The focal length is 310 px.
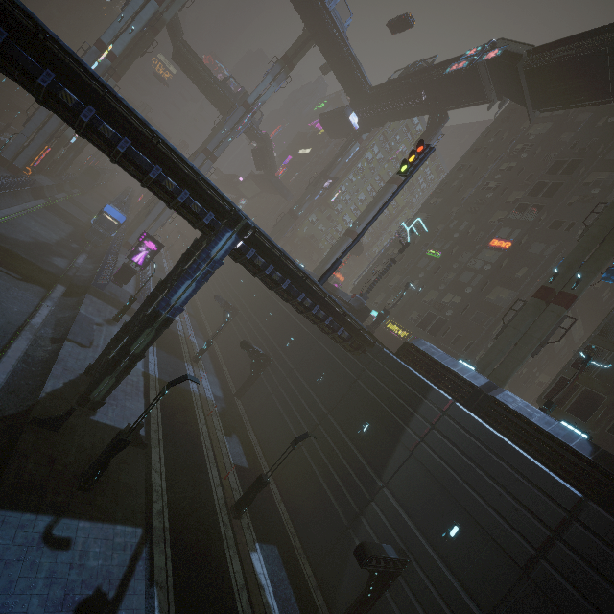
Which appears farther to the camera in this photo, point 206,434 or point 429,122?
point 429,122

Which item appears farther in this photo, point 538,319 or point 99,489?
point 538,319

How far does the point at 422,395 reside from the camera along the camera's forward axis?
58.9 ft

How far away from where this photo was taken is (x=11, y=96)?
55.9 m

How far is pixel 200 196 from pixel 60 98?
5.50 m

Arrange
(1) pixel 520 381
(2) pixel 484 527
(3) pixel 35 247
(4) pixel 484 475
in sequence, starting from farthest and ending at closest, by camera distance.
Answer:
(1) pixel 520 381 > (3) pixel 35 247 > (4) pixel 484 475 > (2) pixel 484 527

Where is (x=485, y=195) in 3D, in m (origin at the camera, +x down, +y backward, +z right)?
(-13.16, -36.16, 21.07)

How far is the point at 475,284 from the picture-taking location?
3086 centimetres

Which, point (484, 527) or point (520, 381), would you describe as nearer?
point (484, 527)

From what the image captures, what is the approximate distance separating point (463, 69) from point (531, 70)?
6.77 metres

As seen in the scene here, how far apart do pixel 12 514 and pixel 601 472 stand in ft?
68.4

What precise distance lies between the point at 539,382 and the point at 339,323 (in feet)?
124

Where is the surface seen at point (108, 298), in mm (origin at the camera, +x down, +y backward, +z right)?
(-719, -27078, -17474)

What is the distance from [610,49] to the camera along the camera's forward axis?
21.5 metres

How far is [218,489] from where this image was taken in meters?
16.7

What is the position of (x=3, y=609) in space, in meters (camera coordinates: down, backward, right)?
(7.57, -7.68, -7.59)

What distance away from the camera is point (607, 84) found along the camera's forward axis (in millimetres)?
23234

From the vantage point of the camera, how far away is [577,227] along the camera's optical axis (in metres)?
28.8

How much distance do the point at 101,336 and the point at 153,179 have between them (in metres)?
13.7

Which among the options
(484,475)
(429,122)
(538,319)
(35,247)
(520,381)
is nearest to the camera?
(484,475)

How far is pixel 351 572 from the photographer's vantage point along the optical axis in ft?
50.5

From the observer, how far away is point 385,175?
239ft

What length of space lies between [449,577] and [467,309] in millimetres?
23523
